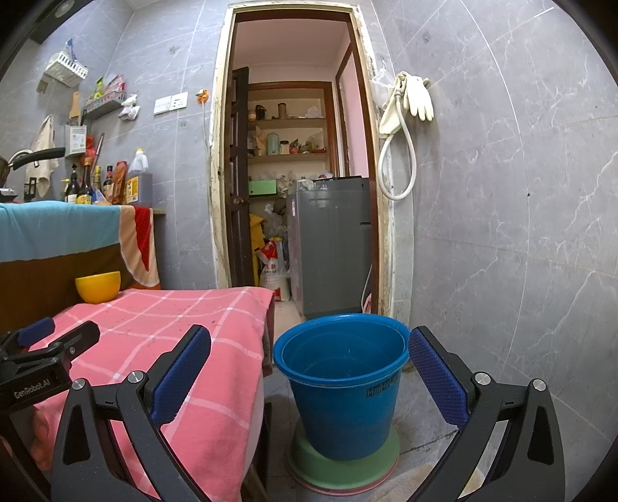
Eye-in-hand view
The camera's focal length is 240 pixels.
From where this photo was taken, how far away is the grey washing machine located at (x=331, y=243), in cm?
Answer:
126.9 cm.
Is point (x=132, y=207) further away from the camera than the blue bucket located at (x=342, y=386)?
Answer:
Yep.
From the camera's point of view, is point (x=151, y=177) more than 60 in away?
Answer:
Nope.
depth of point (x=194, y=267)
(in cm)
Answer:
86.2 cm.
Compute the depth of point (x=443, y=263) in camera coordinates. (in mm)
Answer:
723 mm.
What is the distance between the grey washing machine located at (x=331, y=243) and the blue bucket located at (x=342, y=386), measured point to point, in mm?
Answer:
1016 mm.
